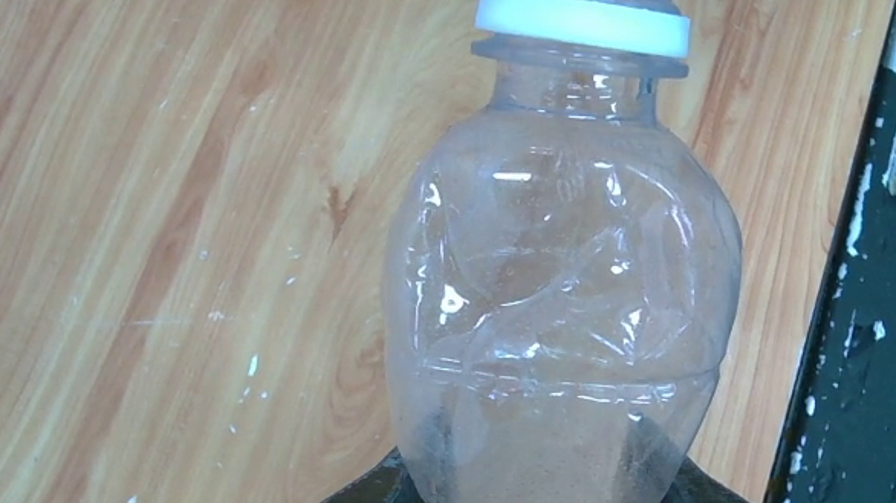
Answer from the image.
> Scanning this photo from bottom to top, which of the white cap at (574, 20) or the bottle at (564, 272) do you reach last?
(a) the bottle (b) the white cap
b
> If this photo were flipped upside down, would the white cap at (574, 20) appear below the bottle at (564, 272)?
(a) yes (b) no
a
